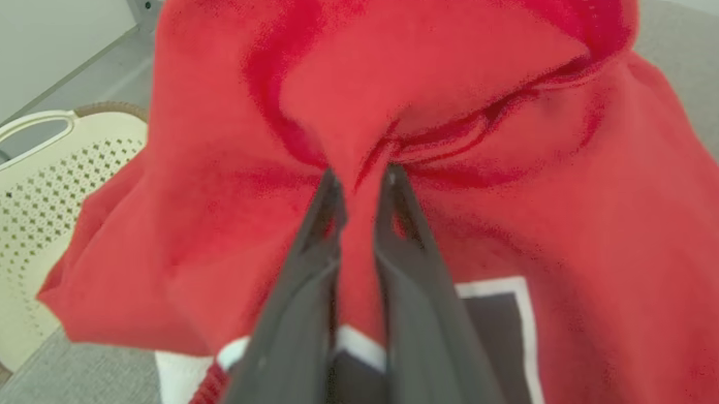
1. Distance from camera: which is greater, the spot at pixel (x=58, y=57) or the spot at pixel (x=34, y=195)? Tell me briefly.
The spot at pixel (x=58, y=57) is deeper.
2. Give me the direct distance from the spot at pixel (x=14, y=280) to the pale perforated basket at (x=13, y=205). Use centimetres. Tell me briefly.
It's about 8.9 cm.
3. Let me know the depth of the pale perforated basket at (x=13, y=205). Use centimetres. Tell me briefly.
I'd say 57.3 cm.
4. Can you tell how far the spot at pixel (x=17, y=246) is from the camera? Use centimetres. Tell me briefly.
That's 56.6 cm.
5. Estimate the camera's range to the spot at pixel (x=17, y=140). Use centimetres. Tell me briefly.
The depth is 58.0 cm.
6. depth of the spot at pixel (x=14, y=280)
Use centimetres. Tell me briefly.
Roughly 55.2 cm.
